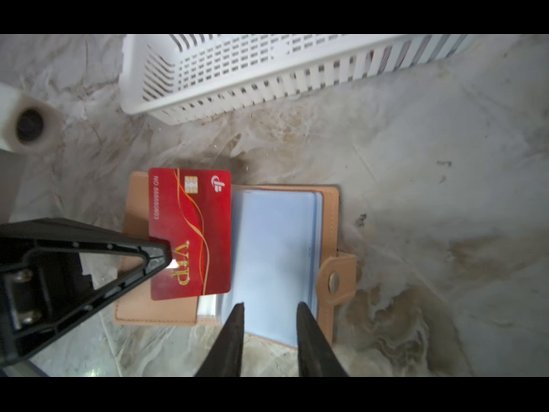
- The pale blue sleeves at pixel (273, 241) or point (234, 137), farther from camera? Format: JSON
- {"value": "point (234, 137)"}
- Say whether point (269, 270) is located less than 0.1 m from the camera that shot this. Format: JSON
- {"value": false}
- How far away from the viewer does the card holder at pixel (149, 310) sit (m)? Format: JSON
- {"value_m": 0.145}
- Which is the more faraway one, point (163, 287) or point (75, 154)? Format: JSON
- {"value": "point (75, 154)"}
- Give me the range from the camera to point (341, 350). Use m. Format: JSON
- {"value_m": 0.122}
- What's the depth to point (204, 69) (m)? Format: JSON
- {"value_m": 0.191}
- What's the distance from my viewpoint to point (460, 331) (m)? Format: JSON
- {"value_m": 0.105}
